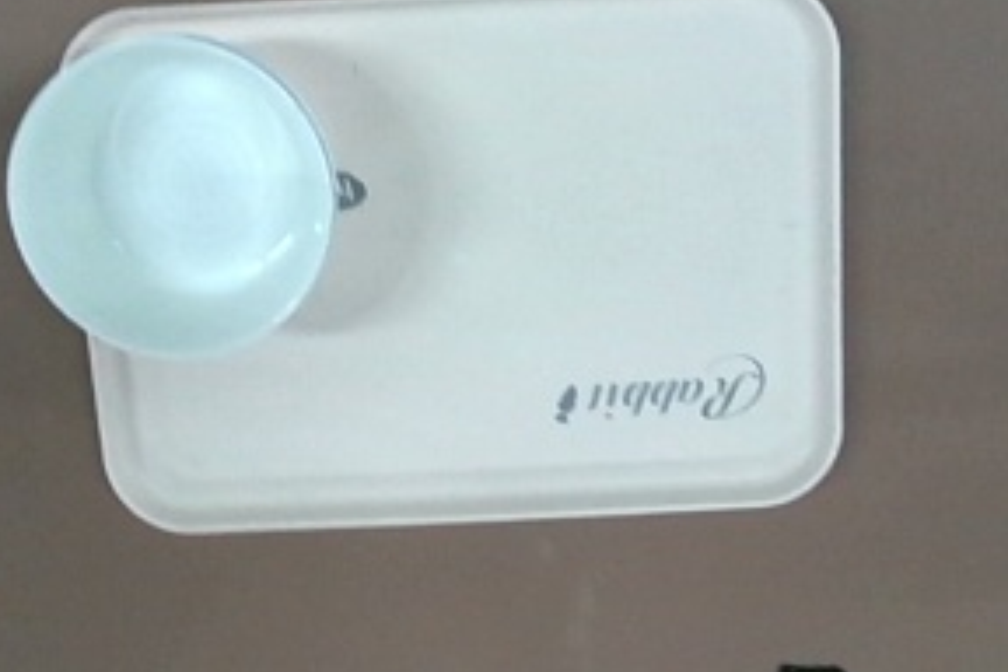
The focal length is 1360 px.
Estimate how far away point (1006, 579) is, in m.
0.58
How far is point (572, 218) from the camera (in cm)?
54.9
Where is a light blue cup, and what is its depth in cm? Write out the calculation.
Location: (169, 183)
Edges: (54, 78), (289, 313)
Apparent size = √((289 − 54)² + (313 − 78)²) = 332 px
Physical size ≈ 12.1 cm
Depth = focal length × physical size / apparent size = 1360 × 12.1 / 332 = 49.6 cm
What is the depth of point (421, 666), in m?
0.59
